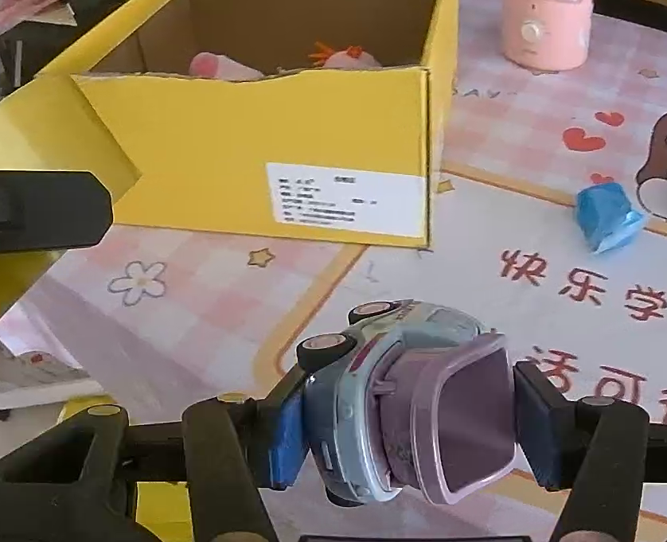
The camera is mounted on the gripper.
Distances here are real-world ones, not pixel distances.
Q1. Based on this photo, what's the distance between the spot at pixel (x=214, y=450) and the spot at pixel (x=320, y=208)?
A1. The Euclidean distance from the spot at pixel (x=214, y=450) to the spot at pixel (x=320, y=208) measures 10.6 inches.

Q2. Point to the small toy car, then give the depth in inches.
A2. (x=390, y=407), 4.5 inches

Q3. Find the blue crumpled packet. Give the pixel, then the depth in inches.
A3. (x=606, y=216), 12.9 inches

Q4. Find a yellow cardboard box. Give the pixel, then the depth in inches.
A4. (x=274, y=132), 12.3 inches

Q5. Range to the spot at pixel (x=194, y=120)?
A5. Measured from the camera, the spot at pixel (x=194, y=120) is 12.5 inches away.

